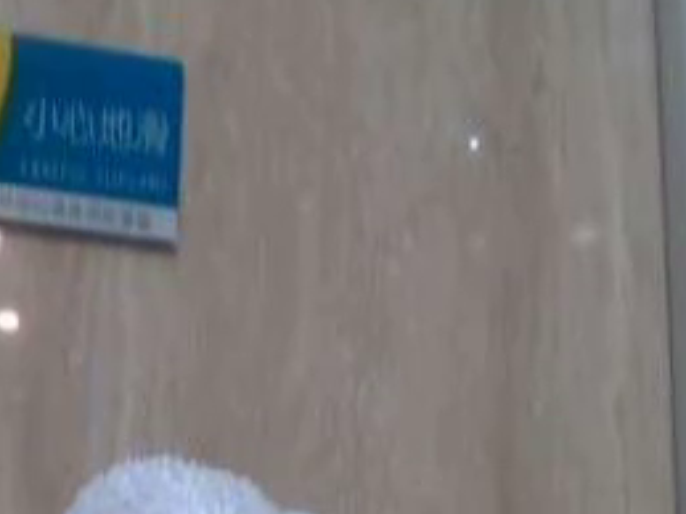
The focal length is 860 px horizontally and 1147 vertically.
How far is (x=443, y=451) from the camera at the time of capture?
0.37 metres

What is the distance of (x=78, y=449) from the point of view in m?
0.32

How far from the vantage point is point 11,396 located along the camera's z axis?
12.54 inches

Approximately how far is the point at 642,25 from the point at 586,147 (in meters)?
0.06

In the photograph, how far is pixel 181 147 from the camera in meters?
0.36

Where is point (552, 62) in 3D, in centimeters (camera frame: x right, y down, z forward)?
(9.7, -6.8, 43.4)

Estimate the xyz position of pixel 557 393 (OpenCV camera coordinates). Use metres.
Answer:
(0.093, 0.046, 0.398)

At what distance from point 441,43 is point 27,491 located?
0.24m

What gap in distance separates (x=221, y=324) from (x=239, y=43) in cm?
9.6

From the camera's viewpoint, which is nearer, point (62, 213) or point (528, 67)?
point (62, 213)

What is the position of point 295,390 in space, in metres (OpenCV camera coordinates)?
(-0.020, 0.042, 0.357)

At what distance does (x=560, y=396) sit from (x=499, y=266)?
5.0 centimetres

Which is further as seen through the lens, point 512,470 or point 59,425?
point 512,470

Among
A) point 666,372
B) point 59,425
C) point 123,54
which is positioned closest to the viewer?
point 59,425

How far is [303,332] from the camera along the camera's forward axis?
0.36 meters

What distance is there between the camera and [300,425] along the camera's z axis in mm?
355

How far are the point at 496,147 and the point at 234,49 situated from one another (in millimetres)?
125

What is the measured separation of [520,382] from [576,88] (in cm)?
11.4

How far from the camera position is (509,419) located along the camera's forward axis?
0.39 meters

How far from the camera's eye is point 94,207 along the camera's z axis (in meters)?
0.34

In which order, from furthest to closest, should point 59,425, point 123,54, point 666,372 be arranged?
1. point 666,372
2. point 123,54
3. point 59,425

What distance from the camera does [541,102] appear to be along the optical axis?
1.403ft

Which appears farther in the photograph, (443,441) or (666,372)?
(666,372)
